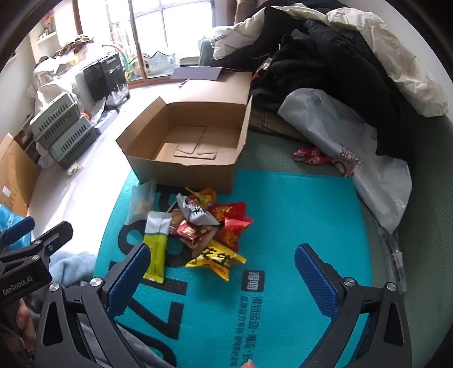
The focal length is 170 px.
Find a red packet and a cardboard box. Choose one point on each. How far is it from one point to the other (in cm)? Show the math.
Red packet: at (236, 225), depth ≈ 27.7 cm
Cardboard box: at (189, 142), depth ≈ 45.9 cm
Gap across the image ≈ 22.3 cm
Depth gap = 45.9 − 27.7 = 18.2 cm
Distance = √(gap across the image² + depth gap²) = √(22.3² + 18.2²) = 28.8 cm
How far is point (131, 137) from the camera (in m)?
0.34
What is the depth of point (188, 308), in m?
0.24
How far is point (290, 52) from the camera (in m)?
0.30
